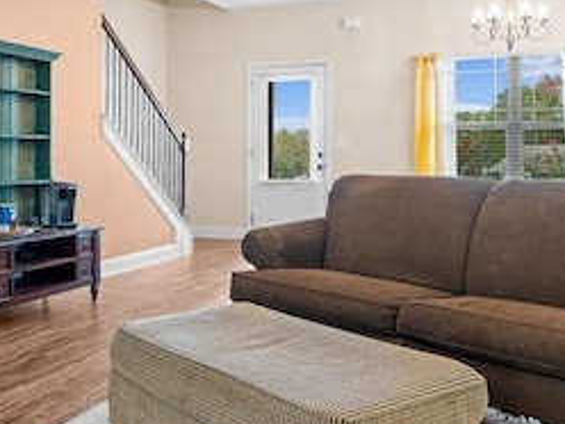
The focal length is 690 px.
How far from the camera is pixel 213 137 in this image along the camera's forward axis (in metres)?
8.64

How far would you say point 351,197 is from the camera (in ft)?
12.1

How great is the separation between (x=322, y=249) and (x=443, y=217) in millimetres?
672

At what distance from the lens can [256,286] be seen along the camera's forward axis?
3285mm

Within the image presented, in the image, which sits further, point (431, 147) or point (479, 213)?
point (431, 147)

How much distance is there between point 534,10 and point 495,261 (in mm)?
4759

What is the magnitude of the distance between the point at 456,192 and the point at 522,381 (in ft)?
3.76

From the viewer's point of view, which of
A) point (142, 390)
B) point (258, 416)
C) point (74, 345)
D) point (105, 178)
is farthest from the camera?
point (105, 178)

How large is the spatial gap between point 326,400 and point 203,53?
7.38 meters

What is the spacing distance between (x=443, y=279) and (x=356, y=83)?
512 centimetres

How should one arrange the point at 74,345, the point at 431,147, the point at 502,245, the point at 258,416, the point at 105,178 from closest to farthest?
the point at 258,416 → the point at 502,245 → the point at 74,345 → the point at 105,178 → the point at 431,147

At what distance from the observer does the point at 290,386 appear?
185cm

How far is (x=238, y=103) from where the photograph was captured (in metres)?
8.50

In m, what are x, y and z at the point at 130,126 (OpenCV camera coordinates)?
(-1.53, -0.86, 6.79)

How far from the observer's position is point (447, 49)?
767 cm

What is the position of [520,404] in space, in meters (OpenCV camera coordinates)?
(0.80, 0.65, 2.45)

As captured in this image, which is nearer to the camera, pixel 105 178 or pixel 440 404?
pixel 440 404

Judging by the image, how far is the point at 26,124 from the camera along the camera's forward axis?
4.89 m

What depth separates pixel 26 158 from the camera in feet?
16.1

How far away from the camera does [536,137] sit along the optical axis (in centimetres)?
750

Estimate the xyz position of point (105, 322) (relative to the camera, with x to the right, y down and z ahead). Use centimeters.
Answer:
(-112, 69, 431)

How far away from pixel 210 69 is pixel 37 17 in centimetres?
372

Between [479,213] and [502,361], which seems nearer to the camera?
[502,361]
